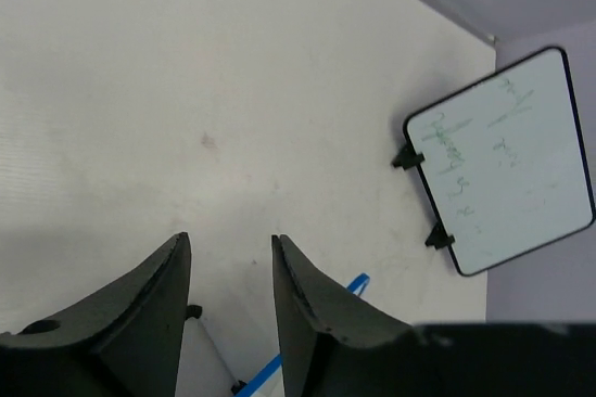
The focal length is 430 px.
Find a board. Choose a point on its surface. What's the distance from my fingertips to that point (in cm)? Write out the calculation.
Where the fingertips would meet: pixel (232, 243), depth ≈ 14.9 cm
Board: pixel (503, 168), depth ≈ 58.1 cm
Ahead = object depth - fingertip depth = 58.1 - 14.9 = 43.2 cm
Right of the fingertips ≈ 35.8 cm
Down from the fingertips ≈ -5.3 cm
Distance = √(ahead² + right² + down²) = √(43.2² + 35.8² + (-5.3)²) = 56.4 cm
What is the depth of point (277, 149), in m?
0.450
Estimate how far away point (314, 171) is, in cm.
48.5
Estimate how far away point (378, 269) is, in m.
0.564
